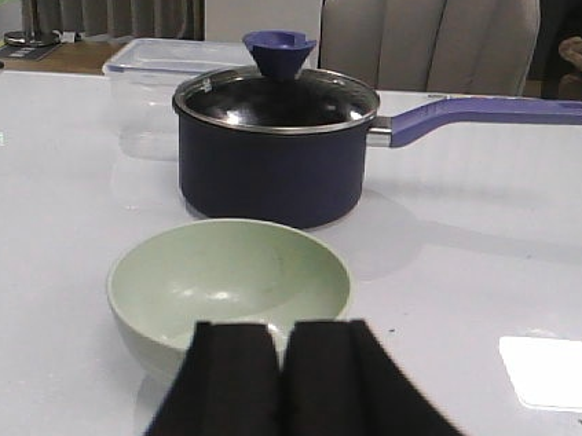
Relative to the camera, point (465, 8) sits at a depth of 1497 mm.
In the real scene, point (396, 165) and point (465, 8) are separated by 953 mm, point to point.
A straight line from point (277, 420) to point (66, 427) would be 290 mm long.
